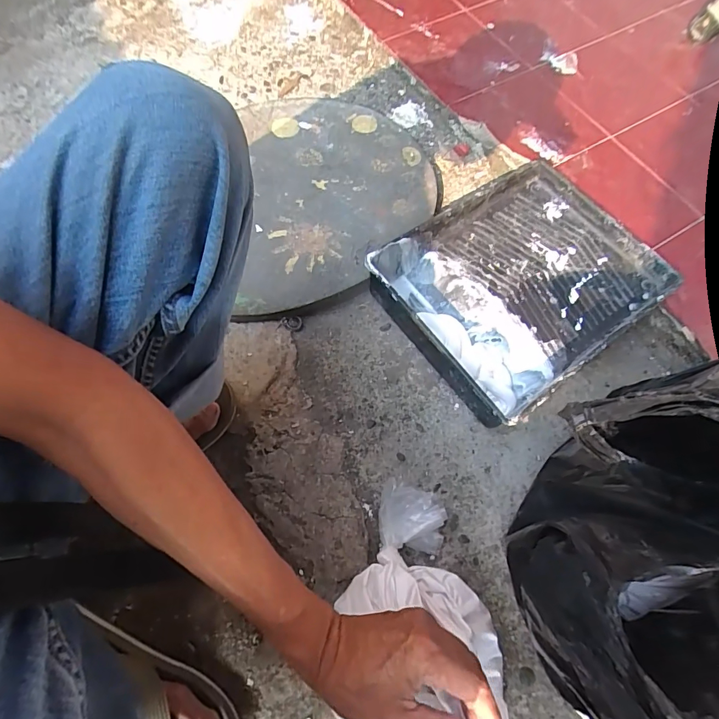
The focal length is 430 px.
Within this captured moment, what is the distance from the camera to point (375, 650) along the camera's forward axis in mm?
272

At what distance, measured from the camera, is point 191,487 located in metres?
0.258

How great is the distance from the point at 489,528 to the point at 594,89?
0.784 m

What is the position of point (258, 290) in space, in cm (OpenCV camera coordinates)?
(-13.9, -9.5, 58.7)

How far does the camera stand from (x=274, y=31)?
86.1 centimetres

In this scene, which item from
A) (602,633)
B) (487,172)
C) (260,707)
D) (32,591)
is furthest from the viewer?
(487,172)

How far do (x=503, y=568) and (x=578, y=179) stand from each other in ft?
1.966

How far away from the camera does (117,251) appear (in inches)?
9.77

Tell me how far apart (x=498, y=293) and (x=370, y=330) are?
18.8 cm

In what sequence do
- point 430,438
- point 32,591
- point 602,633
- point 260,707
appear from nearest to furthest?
point 32,591
point 602,633
point 260,707
point 430,438

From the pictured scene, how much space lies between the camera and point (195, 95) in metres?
0.243

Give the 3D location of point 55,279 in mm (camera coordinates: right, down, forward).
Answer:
(-175, -46, 245)

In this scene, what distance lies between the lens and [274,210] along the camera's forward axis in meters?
0.641

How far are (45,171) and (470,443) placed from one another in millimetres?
500

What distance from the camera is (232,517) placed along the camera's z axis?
0.881 feet

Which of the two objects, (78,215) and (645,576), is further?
(645,576)

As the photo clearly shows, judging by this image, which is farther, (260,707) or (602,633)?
(260,707)

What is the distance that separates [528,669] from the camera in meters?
0.457

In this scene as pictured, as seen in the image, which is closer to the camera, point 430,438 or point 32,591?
point 32,591

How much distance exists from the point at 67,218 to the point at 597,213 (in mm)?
663

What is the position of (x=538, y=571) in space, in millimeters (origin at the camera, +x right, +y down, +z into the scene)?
(146, 173, 348)

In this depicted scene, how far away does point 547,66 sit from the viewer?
2.596 feet

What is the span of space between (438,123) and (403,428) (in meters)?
0.563
